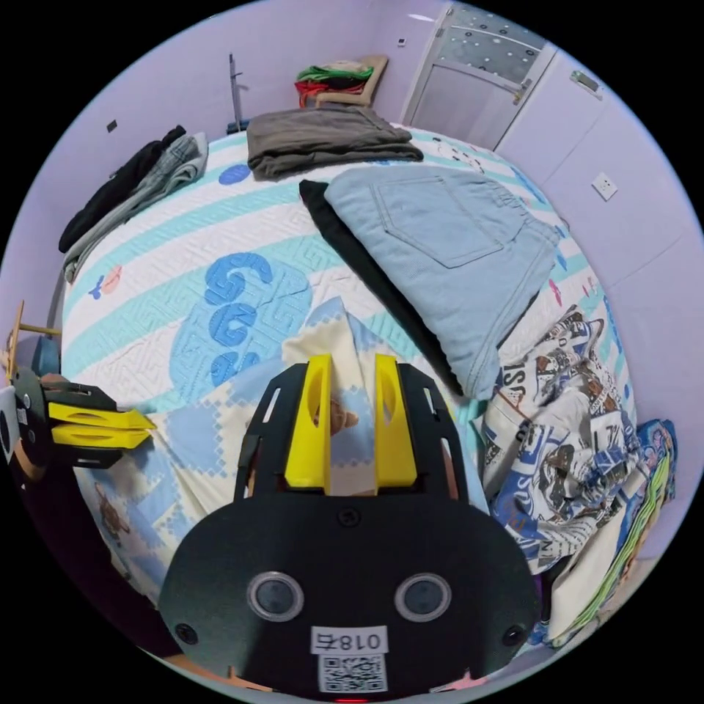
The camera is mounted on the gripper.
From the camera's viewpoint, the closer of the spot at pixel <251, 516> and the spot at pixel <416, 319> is the spot at pixel <251, 516>.
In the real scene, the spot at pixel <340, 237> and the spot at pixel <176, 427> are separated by 27.4 cm, point to point.
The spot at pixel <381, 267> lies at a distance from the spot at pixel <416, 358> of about 10.3 cm.
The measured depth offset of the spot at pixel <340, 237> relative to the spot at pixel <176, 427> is 6.9 cm.
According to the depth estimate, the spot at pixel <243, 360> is 18.9 cm from the camera.
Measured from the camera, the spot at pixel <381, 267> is 19.6 cm away.
